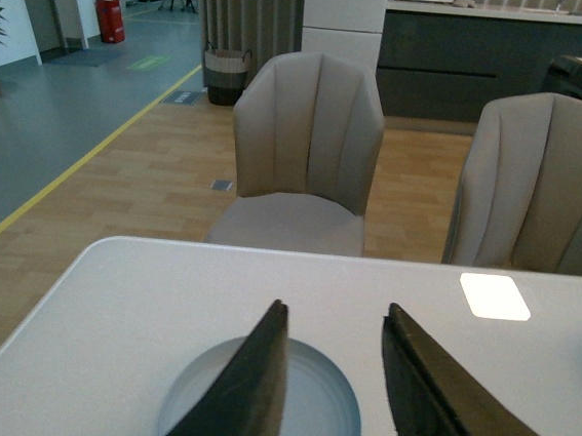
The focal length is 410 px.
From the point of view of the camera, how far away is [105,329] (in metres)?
0.544

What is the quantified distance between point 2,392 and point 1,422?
4.0 centimetres

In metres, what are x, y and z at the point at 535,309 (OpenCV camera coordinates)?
(0.371, 0.139, 0.609)

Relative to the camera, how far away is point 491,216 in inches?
42.67

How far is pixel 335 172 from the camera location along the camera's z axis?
121.7 centimetres

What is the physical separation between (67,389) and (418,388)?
0.508 meters

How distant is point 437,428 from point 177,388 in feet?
1.415

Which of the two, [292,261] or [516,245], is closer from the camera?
[292,261]

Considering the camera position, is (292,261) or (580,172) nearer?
(292,261)

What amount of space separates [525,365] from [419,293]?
0.170 meters

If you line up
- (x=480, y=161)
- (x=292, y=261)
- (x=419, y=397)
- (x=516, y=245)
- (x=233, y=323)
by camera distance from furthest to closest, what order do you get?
(x=516, y=245) → (x=480, y=161) → (x=292, y=261) → (x=233, y=323) → (x=419, y=397)

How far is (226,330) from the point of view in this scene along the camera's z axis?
1.800ft

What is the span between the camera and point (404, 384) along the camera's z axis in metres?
0.080

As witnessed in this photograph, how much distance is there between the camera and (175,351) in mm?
514

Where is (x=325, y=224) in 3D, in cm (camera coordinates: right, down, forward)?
(10.5, 1.9, 123.0)

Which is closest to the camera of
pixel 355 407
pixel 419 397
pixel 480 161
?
pixel 419 397

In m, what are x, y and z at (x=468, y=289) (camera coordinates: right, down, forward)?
(0.282, 0.114, 0.642)

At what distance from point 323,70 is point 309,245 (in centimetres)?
47.4

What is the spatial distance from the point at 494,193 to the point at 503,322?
0.567 m

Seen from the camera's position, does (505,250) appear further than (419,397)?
Yes

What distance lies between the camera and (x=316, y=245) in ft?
3.747

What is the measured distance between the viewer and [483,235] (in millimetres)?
1104

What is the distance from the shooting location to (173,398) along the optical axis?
0.436 meters
